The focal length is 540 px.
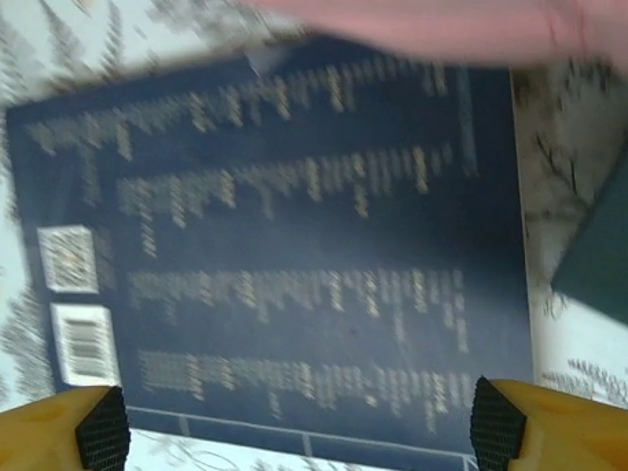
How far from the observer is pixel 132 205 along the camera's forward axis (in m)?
0.19

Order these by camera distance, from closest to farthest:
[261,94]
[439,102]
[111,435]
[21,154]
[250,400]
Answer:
[111,435] → [439,102] → [261,94] → [250,400] → [21,154]

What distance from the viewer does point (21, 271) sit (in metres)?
0.23

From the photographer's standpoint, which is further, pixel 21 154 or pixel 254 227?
pixel 21 154

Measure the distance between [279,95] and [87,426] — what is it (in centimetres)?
10.7

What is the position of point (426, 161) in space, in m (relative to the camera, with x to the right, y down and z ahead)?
(0.030, -0.020, 0.142)

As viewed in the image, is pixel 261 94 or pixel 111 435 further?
pixel 261 94

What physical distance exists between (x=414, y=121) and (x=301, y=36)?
5.0 cm

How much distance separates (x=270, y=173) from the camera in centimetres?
16.3

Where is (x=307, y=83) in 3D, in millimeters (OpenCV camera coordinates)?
(-2, -44, 152)

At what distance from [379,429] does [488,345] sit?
4.2 centimetres

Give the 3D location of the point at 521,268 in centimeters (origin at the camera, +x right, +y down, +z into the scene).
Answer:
(5.2, 0.8, 13.7)

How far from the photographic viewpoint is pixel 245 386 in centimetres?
17.9

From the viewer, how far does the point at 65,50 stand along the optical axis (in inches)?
8.20

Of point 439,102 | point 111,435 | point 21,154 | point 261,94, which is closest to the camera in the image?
point 111,435

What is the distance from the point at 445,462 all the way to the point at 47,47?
0.21m

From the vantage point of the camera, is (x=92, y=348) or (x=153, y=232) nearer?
(x=153, y=232)

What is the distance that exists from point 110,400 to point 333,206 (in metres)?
0.09

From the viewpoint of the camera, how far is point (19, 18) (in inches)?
8.55

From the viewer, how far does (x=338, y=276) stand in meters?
0.16

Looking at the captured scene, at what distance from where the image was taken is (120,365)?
0.666 ft

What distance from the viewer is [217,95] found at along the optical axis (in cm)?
16.5

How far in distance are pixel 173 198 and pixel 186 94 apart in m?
0.04
